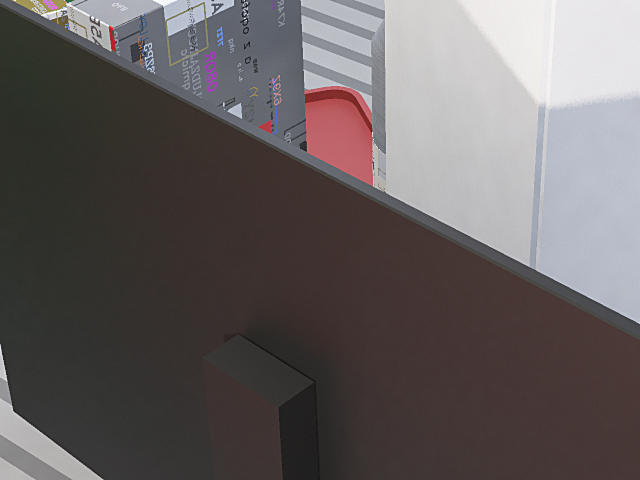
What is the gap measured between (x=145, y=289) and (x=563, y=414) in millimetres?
291

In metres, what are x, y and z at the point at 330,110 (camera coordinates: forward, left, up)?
(1.519, -0.010, 0.123)

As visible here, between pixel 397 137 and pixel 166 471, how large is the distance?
0.838 ft

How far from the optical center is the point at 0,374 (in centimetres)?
123.0

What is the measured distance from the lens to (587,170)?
78.2cm

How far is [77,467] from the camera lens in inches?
45.11

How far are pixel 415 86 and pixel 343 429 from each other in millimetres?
250

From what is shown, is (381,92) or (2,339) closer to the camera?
(2,339)

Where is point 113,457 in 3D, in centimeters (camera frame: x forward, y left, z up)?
(100.4, 13.0, -13.7)

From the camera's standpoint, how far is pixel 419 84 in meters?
0.95

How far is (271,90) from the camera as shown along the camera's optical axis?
1.22 metres

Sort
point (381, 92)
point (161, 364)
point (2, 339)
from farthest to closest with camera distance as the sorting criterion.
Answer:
point (381, 92), point (2, 339), point (161, 364)

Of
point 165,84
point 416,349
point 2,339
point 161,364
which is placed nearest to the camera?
point 416,349

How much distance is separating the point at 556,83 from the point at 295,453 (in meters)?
0.23

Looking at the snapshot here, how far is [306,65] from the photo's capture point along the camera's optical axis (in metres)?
1.59

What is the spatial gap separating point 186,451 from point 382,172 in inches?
13.40

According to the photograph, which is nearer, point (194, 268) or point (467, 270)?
point (467, 270)

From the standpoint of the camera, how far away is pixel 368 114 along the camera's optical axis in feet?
4.89

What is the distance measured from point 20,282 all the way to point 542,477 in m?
0.41

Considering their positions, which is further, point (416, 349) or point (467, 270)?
point (416, 349)

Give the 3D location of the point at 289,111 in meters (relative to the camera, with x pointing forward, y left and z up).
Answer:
(1.243, 0.024, 0.100)

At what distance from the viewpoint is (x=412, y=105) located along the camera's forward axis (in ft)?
3.18

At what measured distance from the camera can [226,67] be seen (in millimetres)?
1172
